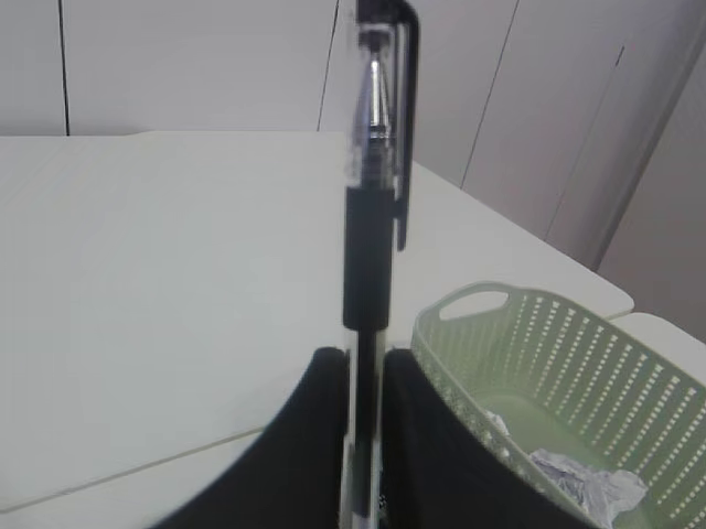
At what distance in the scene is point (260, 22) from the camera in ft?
2.754

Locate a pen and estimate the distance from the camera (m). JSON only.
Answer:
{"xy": [374, 175], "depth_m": 0.108}

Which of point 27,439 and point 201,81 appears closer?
point 27,439

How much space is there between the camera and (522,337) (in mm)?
423

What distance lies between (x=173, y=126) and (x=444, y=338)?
630 mm

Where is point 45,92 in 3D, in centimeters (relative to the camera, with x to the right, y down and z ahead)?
(-41.3, -20.7, 73.4)

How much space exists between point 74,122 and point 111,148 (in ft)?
0.274

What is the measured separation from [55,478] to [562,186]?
142.0 cm

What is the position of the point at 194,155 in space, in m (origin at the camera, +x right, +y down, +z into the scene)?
(-0.226, -0.128, 0.773)

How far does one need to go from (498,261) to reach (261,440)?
1.958ft

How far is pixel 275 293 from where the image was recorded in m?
0.508

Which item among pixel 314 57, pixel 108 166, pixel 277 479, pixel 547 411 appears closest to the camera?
pixel 277 479

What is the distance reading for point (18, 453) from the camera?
1.050 feet

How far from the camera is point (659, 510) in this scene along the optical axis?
354mm

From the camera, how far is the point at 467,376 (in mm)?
412

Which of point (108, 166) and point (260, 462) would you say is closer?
point (260, 462)

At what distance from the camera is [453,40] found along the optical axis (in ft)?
3.444

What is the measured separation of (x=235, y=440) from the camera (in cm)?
35.4
